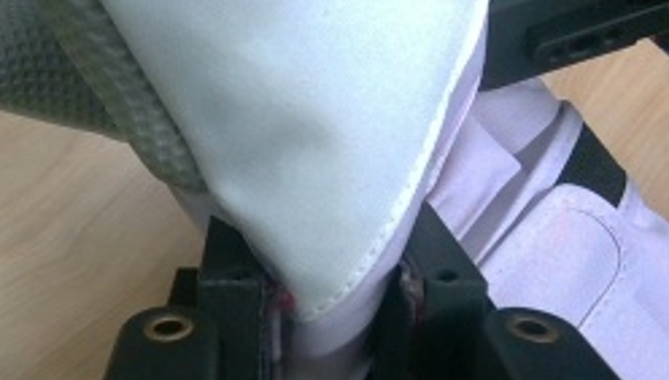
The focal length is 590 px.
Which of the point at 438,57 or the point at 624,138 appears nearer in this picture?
the point at 438,57

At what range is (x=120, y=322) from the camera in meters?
0.232

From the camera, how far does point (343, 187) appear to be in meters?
0.076

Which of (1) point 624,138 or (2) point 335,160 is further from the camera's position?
(1) point 624,138

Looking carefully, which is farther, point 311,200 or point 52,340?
point 52,340

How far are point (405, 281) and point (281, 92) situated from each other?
0.105 feet

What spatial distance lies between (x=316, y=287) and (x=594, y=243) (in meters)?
0.049

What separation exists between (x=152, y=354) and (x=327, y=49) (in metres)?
0.040

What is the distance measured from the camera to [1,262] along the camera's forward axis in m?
0.224

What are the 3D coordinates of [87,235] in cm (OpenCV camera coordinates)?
(-10.6, 2.0, 24.1)

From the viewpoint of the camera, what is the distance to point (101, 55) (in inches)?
2.80

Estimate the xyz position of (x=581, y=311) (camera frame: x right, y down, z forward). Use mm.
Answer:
(39, 20, 99)

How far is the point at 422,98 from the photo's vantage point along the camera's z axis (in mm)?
74

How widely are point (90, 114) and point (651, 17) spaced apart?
0.101 metres

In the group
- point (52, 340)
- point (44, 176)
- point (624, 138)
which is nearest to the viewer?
point (52, 340)

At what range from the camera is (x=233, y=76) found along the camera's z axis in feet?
0.217

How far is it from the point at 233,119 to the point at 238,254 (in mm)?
23

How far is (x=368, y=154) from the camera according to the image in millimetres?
74

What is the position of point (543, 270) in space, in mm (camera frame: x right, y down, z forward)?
(33, 13, 97)

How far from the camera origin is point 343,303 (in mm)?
84

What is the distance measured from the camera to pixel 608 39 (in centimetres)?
12.2

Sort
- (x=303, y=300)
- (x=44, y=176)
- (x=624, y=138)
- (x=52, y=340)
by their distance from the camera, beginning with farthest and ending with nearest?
(x=624, y=138)
(x=44, y=176)
(x=52, y=340)
(x=303, y=300)

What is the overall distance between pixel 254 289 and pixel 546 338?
36mm
